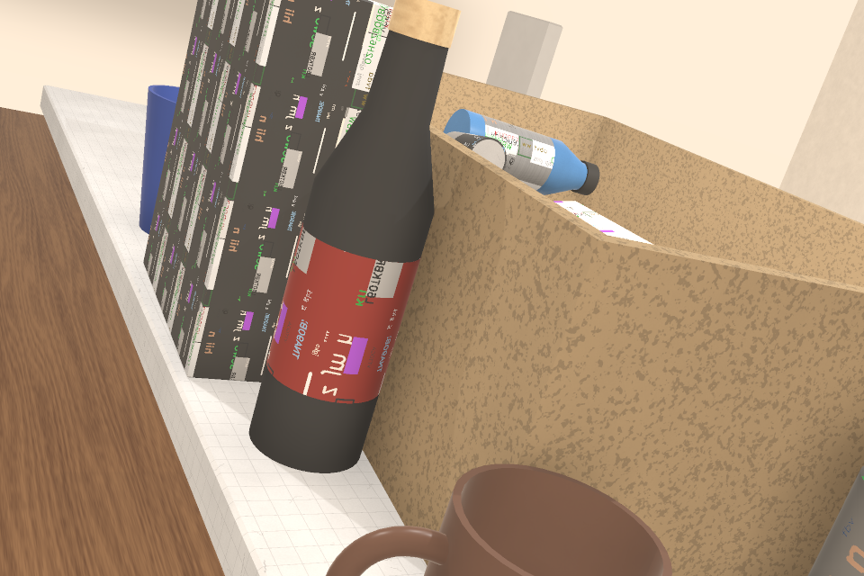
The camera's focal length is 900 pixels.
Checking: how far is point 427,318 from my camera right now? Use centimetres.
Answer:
Somewhere near 43.5 centimeters.
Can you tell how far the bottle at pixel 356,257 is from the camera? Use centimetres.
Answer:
The camera is 41.2 centimeters from the bottle at pixel 356,257.
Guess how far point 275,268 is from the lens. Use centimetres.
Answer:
49.8 centimeters, roughly.
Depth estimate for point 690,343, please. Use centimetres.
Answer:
Point 690,343 sits about 35.6 centimeters away.
